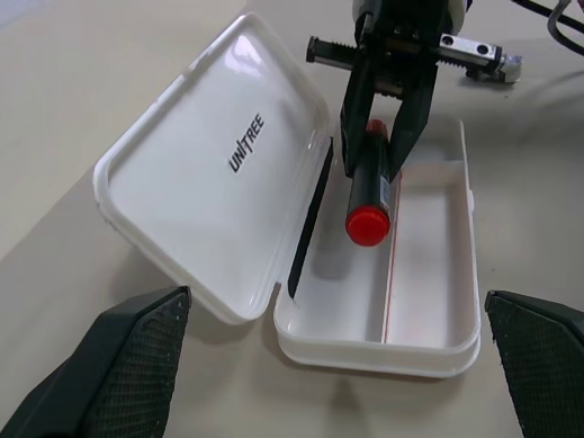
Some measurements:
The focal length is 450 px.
Input: will need to grip the red cap at (367, 224), how wide is it
[A] 1.4 in
[B] 0.8 in
Output: B
Input: how far away is the red cap at (367, 224) from the camera in this shot
[A] 14.5 in
[B] 46.9 in
[C] 8.1 in
[D] 26.1 in
Output: C
